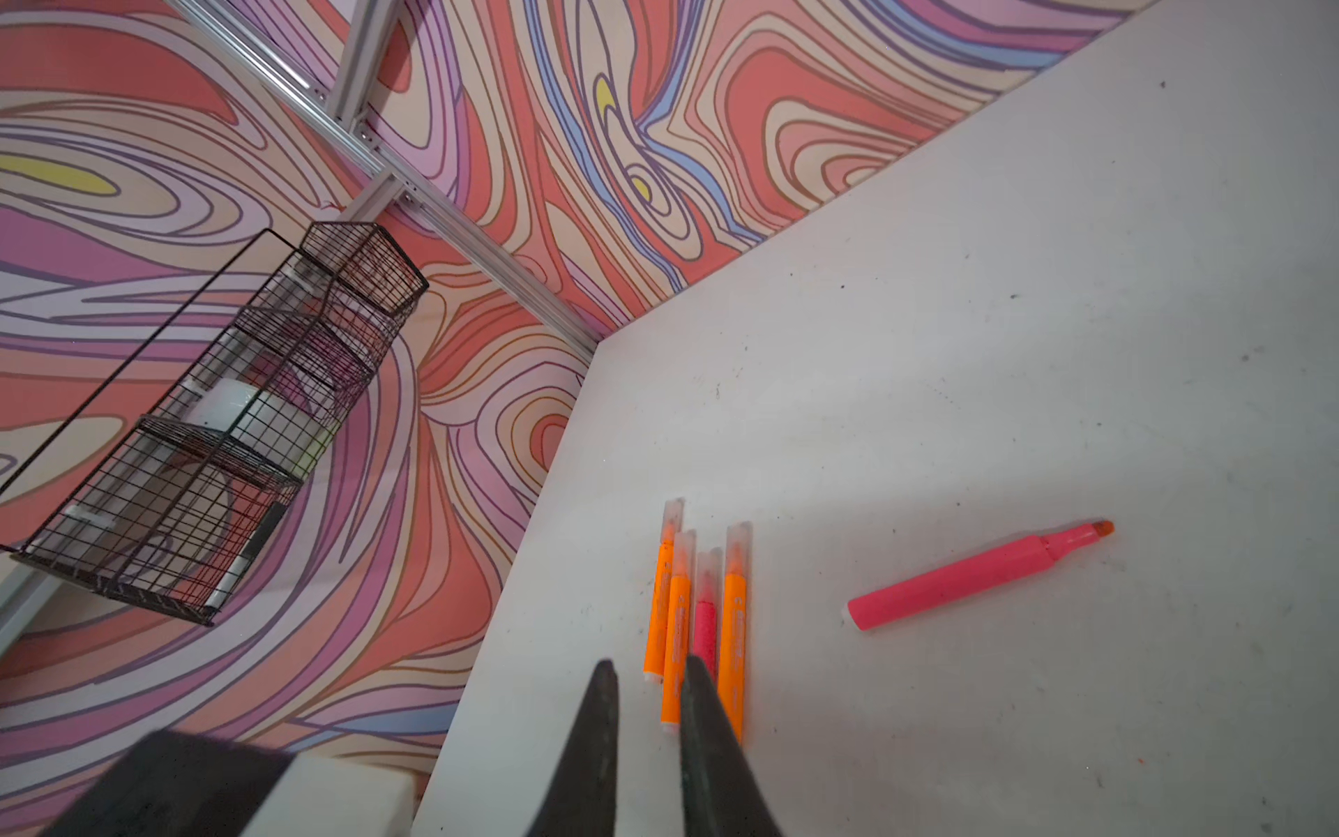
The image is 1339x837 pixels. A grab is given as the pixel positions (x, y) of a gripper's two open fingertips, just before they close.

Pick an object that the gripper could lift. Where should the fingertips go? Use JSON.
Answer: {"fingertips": [[956, 549], [990, 619]]}

